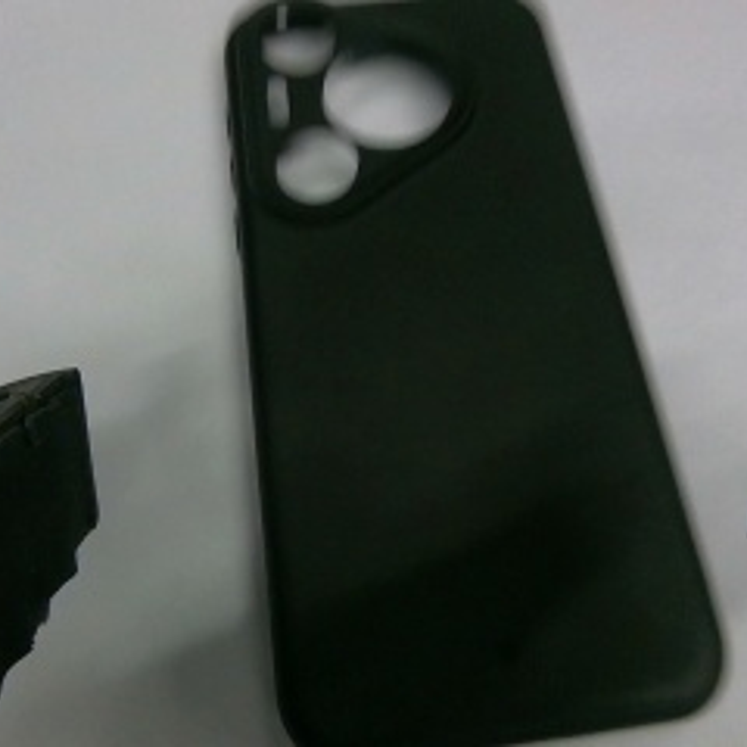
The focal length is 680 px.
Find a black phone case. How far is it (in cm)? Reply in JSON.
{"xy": [490, 614], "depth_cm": 11.7}
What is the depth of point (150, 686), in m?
0.119
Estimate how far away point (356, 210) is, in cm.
14.0
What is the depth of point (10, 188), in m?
0.152
